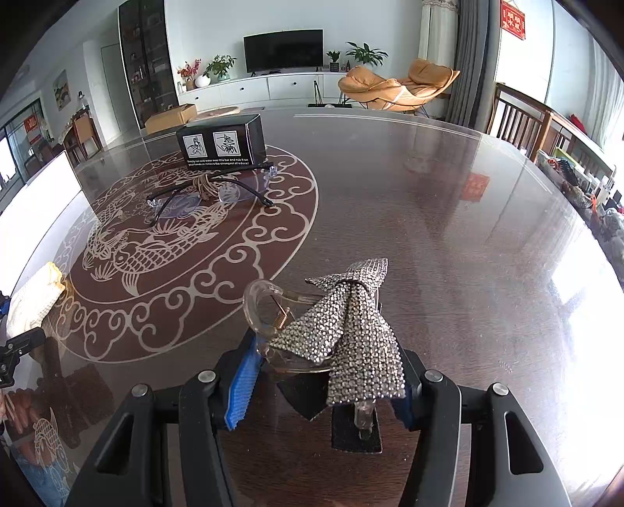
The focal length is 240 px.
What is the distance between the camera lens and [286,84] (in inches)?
80.46

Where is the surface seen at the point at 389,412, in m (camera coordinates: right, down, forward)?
(0.037, 0.072, 0.100)

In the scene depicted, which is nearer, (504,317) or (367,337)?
(367,337)

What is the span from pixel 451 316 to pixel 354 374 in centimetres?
9.9

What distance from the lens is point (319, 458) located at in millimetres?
87

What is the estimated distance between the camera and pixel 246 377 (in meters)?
0.083

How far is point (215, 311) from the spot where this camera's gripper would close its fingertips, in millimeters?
65

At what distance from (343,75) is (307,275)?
2700 mm

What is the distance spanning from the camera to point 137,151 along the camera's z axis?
1.199 feet

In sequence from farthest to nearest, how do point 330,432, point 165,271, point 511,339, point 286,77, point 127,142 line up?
1. point 286,77
2. point 127,142
3. point 165,271
4. point 511,339
5. point 330,432

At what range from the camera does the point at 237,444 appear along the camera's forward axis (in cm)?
9.0

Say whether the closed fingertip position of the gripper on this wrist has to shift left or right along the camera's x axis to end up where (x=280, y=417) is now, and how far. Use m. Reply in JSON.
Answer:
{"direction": "left", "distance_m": 0.019}

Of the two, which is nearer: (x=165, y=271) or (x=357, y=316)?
(x=357, y=316)

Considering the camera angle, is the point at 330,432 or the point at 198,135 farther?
the point at 198,135

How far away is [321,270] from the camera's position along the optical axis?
0.157 m

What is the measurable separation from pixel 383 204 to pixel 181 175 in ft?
0.804

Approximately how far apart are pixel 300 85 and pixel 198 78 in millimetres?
1299

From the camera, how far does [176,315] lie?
136 mm

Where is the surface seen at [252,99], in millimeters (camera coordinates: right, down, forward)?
(-736, -1938, 2200)

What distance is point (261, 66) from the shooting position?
1996 millimetres

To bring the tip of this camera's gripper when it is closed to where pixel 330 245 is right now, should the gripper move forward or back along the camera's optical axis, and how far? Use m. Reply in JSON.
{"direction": "forward", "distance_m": 0.042}

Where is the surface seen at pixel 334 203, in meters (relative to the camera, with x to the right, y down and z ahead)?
(0.016, -0.056, 0.203)

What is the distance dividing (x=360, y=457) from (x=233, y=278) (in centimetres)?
13.2

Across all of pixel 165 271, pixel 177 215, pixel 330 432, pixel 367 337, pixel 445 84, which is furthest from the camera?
pixel 445 84

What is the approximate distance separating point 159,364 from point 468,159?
0.431 meters

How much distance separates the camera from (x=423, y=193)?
0.709ft

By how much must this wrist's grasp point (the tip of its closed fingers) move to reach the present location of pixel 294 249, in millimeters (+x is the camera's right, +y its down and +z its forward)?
(-16, -50, 40)
